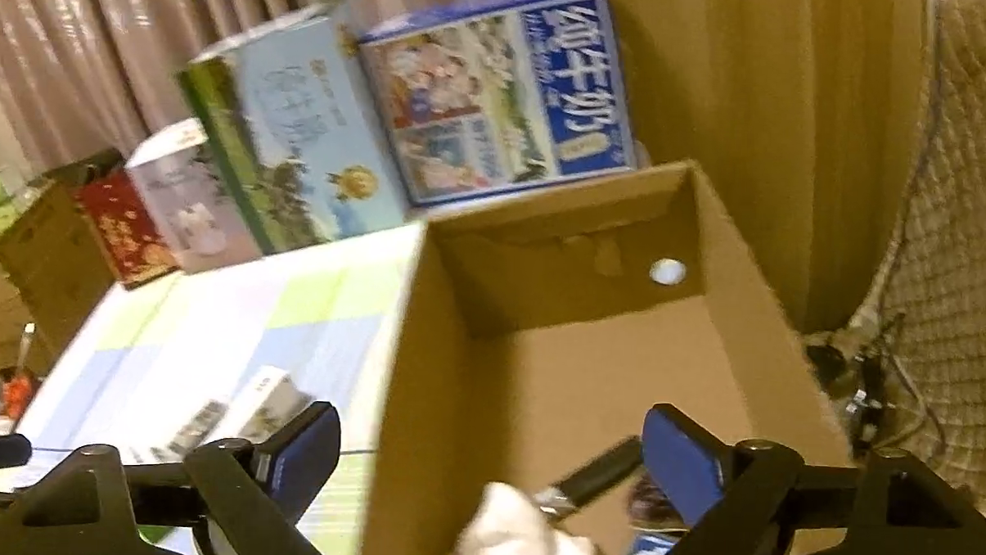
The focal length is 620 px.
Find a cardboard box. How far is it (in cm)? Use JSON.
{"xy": [500, 93], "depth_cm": 67.0}
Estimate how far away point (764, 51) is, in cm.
71.2
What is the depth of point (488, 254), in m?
0.489
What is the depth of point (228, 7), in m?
1.423
